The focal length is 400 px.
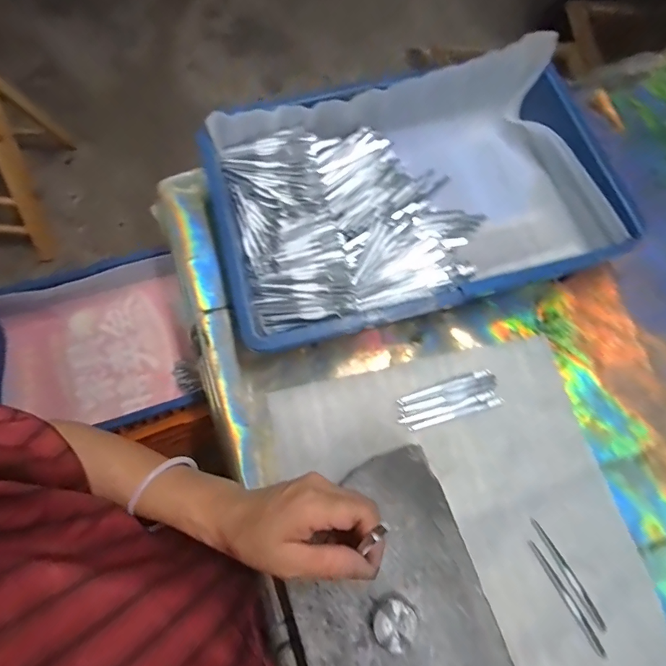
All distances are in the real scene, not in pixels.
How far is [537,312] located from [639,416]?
153 millimetres

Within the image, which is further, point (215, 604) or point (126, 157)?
point (126, 157)

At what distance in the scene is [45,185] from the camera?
1.135 m

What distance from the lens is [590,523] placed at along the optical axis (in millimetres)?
398

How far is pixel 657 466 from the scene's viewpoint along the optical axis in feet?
1.380

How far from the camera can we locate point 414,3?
5.352 ft

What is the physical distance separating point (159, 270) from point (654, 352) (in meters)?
0.769

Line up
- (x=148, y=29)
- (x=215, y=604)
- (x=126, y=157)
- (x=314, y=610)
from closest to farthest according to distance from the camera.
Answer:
1. (x=215, y=604)
2. (x=314, y=610)
3. (x=126, y=157)
4. (x=148, y=29)

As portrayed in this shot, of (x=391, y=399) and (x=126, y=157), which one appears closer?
(x=391, y=399)

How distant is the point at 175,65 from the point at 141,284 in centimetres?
100.4

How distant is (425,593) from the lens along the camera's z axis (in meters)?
0.329

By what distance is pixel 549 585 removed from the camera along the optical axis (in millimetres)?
374

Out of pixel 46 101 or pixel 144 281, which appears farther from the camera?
pixel 46 101

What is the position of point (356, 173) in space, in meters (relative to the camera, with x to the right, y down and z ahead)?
(0.029, -0.196, 0.495)

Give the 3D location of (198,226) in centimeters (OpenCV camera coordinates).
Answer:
(-16.7, -13.2, 50.0)

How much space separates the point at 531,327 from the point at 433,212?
0.177 meters

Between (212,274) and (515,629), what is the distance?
18.49 inches

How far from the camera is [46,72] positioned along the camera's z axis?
4.351ft

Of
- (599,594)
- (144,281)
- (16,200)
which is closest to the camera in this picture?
(599,594)

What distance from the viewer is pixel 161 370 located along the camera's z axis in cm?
72.5

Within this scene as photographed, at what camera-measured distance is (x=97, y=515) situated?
0.266 metres

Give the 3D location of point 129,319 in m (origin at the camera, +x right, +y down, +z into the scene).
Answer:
(-0.381, -0.025, 0.755)

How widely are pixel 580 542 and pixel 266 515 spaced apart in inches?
12.60
